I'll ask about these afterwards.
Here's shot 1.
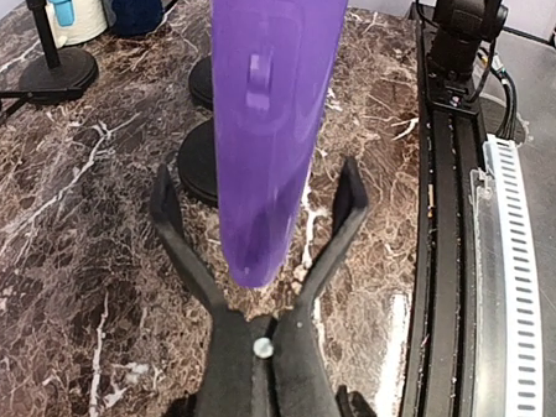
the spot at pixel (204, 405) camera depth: 0.08 m
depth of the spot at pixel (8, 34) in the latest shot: 0.56 m
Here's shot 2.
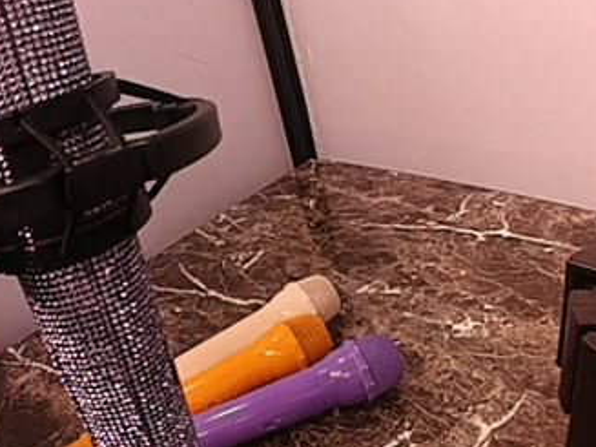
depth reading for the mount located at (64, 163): 0.14 m
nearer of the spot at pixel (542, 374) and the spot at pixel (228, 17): the spot at pixel (542, 374)
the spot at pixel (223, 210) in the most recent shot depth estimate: 0.90 m
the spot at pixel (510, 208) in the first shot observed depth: 0.40 m
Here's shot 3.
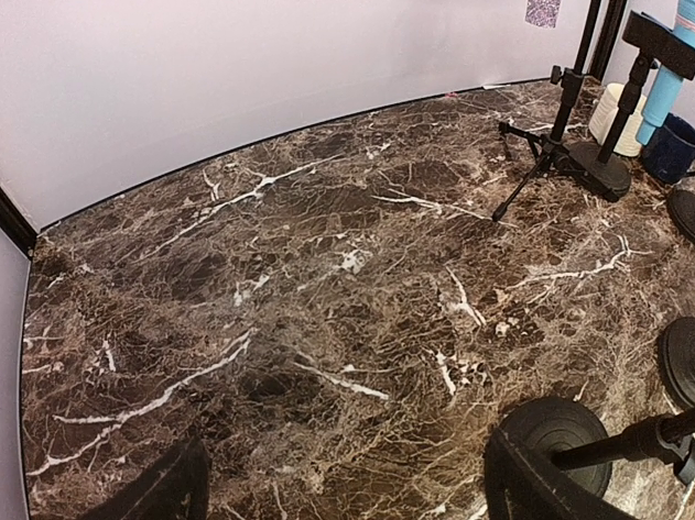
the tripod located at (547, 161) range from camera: 0.41 m
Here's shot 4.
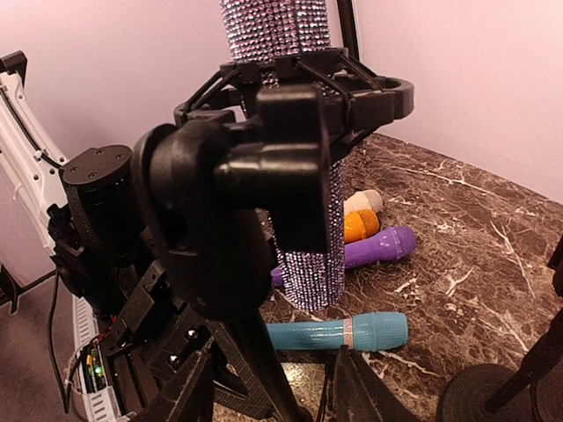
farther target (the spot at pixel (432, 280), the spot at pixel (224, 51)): the spot at pixel (224, 51)
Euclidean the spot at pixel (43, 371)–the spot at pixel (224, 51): 0.69 m
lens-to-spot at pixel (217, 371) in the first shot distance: 0.08 m
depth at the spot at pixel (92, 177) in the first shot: 0.39 m
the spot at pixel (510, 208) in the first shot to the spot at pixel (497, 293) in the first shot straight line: 0.11 m
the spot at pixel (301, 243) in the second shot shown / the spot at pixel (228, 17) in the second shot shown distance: 0.35 m
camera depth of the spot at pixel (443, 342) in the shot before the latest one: 0.32 m
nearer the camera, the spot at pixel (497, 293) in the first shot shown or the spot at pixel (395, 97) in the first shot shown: the spot at pixel (497, 293) in the first shot shown
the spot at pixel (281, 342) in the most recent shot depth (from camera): 0.32 m
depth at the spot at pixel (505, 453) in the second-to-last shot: 0.08 m
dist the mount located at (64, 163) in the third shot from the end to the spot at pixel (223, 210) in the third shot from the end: 0.76 m
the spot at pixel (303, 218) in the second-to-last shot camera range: 0.41 m
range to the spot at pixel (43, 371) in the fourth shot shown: 0.33 m
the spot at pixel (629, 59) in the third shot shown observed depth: 0.61 m
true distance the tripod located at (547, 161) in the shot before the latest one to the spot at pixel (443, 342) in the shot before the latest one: 0.26 m
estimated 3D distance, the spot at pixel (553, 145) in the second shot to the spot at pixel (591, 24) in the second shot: 0.15 m
